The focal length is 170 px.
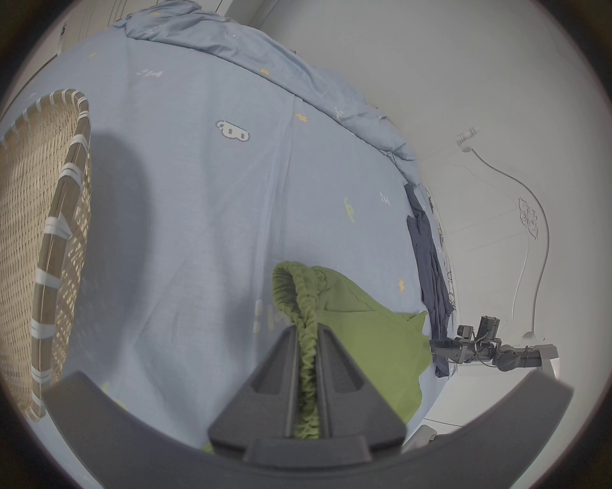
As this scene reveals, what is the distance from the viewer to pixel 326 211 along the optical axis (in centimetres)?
25.9

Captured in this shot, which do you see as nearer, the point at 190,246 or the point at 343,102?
the point at 190,246

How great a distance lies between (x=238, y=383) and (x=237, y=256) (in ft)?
0.410

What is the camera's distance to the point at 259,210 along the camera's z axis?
0.617 feet

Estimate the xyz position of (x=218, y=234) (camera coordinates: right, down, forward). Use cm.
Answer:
(-8.8, -1.0, 15.2)

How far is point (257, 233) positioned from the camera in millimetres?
178

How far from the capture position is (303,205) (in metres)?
0.233

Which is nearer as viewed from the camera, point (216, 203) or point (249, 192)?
point (216, 203)

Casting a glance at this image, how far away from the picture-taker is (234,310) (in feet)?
0.460

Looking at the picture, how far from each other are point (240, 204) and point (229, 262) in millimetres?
67

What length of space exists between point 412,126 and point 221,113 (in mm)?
1724

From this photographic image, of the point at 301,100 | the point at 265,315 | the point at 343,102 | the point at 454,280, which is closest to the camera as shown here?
the point at 265,315

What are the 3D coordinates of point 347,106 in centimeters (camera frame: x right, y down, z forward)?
(12.5, -42.8, 41.2)

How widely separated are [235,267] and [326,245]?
0.431ft

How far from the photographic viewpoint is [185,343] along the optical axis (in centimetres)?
10.6

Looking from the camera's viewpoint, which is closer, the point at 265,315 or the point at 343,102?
the point at 265,315

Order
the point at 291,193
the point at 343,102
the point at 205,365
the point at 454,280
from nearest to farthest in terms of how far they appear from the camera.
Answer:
the point at 205,365, the point at 291,193, the point at 343,102, the point at 454,280

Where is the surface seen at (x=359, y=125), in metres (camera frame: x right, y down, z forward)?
(0.172, -0.388, 0.457)

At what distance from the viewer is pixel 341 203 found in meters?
0.293

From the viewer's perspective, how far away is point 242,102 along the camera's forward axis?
22.4cm

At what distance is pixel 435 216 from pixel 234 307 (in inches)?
45.42

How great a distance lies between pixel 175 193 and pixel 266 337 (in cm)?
17.2

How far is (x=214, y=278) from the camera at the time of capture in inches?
5.46
